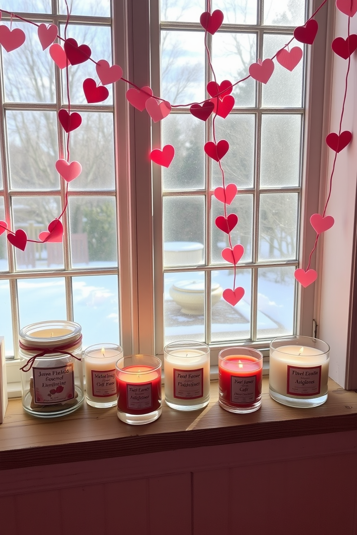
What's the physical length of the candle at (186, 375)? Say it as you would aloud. Ten centimetres
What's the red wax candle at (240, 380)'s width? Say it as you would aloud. Six centimetres
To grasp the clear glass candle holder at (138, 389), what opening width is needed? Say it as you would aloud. Six centimetres
